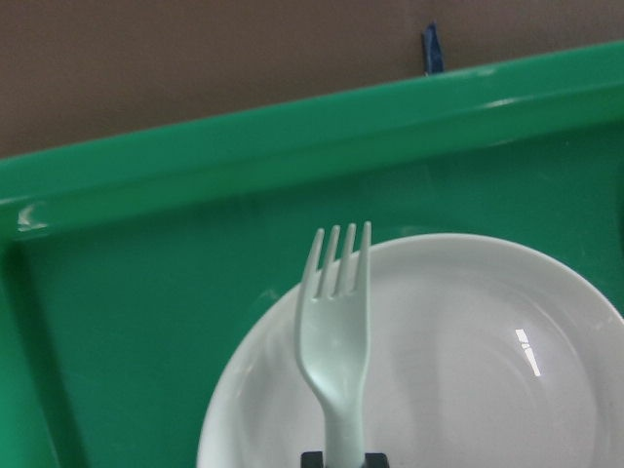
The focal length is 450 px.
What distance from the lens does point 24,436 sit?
193 millimetres

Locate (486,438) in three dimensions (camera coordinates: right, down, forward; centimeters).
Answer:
(7.8, 9.0, 20.3)

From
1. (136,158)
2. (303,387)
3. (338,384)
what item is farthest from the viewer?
(303,387)

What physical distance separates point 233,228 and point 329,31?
0.314 ft

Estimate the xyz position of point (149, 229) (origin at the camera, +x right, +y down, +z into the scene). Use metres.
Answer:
(-0.070, -0.003, 0.195)

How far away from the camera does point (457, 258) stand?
0.19 meters

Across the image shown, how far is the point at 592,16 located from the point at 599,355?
15.4 cm

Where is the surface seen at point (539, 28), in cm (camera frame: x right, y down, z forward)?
(10.3, -9.4, 20.5)

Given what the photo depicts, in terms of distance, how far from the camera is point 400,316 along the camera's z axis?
0.648 feet

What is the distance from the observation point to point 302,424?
0.630 feet

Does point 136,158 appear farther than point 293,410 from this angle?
No

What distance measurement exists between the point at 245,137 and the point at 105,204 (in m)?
0.07

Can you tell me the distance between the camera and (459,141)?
20.0 cm

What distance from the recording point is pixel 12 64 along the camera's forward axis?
0.631ft

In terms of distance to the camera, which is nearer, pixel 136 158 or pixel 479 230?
pixel 136 158

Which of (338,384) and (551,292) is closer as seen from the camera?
(338,384)

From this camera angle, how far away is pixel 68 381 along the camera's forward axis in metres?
0.20

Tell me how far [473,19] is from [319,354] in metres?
0.16

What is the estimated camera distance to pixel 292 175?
0.641 ft

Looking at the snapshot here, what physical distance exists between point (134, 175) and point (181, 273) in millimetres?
49

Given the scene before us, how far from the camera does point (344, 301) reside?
16.1 cm

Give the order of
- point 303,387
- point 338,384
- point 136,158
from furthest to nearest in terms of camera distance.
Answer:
1. point 303,387
2. point 136,158
3. point 338,384

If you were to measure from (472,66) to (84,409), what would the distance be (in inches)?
9.04
